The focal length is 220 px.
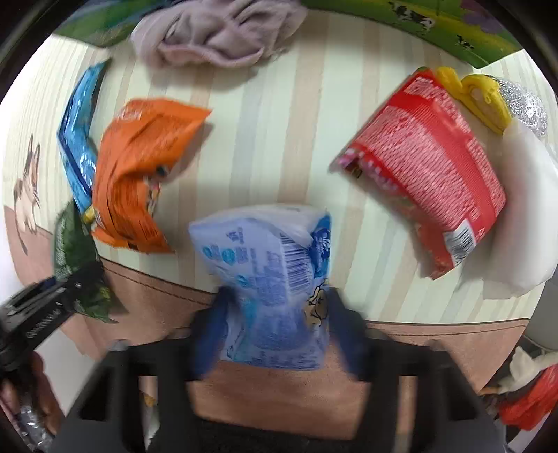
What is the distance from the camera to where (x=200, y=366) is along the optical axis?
61mm

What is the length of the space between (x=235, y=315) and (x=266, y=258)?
0.127 feet

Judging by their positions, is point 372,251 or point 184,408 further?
point 372,251

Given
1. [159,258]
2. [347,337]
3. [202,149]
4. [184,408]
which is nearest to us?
[184,408]

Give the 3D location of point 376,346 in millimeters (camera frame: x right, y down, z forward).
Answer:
(34, 38, 61)

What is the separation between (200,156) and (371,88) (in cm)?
9.2

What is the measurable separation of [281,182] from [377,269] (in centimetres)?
6.9

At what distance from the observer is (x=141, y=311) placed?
0.13 metres

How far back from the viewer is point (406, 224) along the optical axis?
98 mm

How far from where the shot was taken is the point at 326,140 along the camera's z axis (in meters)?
0.09

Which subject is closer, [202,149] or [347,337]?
[347,337]

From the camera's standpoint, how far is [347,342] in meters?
0.07

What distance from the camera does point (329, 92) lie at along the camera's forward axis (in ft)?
0.27

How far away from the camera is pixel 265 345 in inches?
3.79

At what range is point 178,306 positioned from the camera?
0.418 feet

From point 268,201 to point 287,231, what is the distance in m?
0.03

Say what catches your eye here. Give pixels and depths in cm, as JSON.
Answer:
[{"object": "soft pale-blue plastic pack", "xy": [269, 279], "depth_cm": 8.2}]

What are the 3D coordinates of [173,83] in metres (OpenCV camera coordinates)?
(-0.059, -0.086, 0.086)
